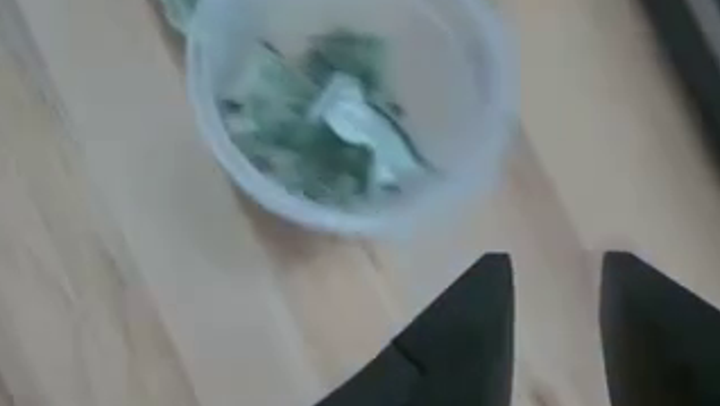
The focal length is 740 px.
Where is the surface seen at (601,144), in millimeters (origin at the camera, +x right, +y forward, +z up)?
(118, 346, 29)

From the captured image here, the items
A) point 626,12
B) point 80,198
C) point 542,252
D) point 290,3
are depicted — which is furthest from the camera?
point 626,12

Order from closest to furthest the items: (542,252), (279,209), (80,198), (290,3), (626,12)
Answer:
(279,209)
(290,3)
(80,198)
(542,252)
(626,12)

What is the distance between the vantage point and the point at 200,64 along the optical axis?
233mm

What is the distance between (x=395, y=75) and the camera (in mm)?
304

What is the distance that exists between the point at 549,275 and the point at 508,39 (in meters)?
0.114

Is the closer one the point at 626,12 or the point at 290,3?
the point at 290,3

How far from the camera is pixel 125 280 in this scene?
0.974 ft

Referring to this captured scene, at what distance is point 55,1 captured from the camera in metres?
0.309

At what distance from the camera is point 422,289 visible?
0.318m

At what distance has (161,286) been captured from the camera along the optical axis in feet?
0.981

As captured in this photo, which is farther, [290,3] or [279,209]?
[290,3]

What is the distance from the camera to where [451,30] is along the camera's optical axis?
26.5cm

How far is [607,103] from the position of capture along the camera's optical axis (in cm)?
35.1

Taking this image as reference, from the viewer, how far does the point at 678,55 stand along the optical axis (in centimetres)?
35.8

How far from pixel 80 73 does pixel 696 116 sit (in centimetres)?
28.7

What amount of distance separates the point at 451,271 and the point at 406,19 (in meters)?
0.111

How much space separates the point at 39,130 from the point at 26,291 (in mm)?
60

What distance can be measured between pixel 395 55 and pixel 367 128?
0.103 feet

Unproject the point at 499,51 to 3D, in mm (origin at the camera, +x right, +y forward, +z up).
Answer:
(48, 247, 52)

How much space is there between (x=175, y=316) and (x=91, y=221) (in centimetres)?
4.8

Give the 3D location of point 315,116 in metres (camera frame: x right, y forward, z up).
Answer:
(-0.016, 0.296, 0.034)

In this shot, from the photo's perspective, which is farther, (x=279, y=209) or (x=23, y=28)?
(x=23, y=28)
